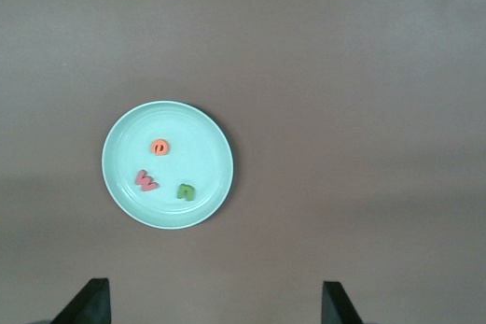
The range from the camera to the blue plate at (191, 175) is 56 centimetres.
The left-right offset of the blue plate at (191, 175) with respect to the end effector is 7 centimetres to the left.
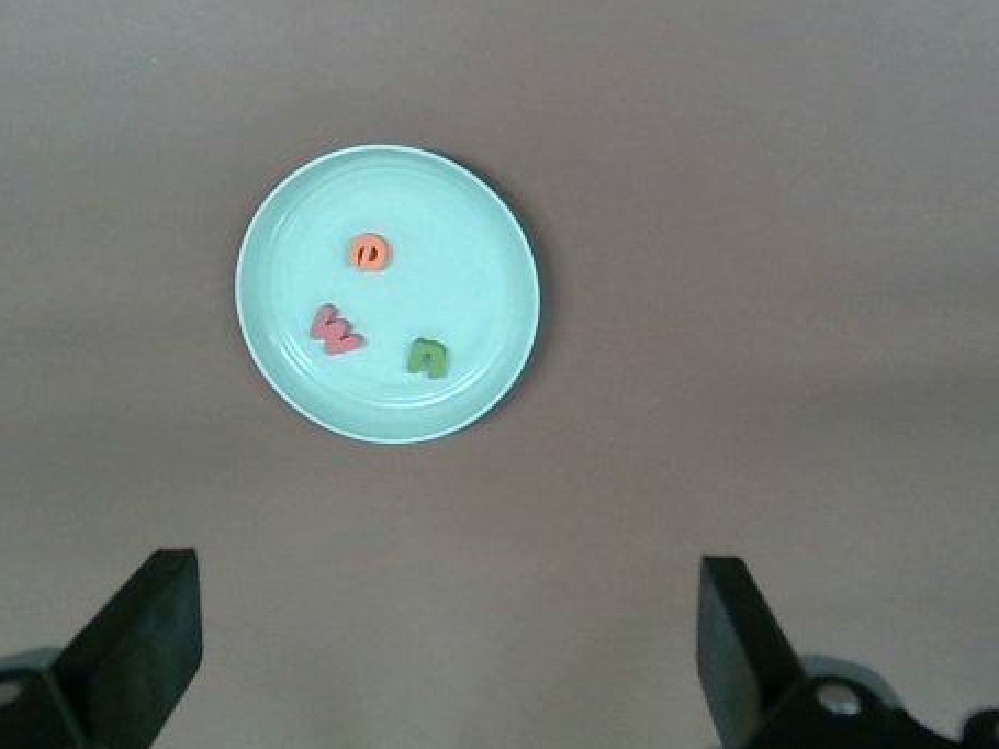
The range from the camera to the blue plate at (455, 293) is 56 centimetres.
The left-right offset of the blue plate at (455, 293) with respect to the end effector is 2 centimetres to the left.
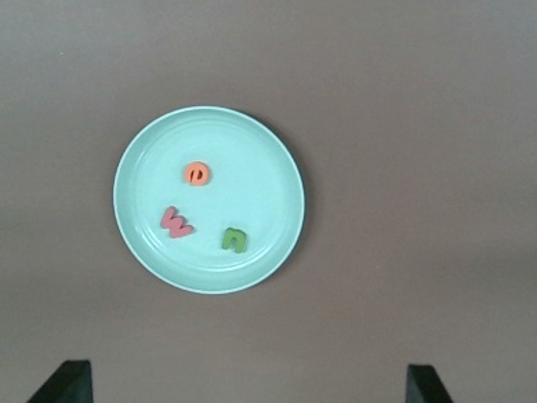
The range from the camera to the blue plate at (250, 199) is 56 centimetres.
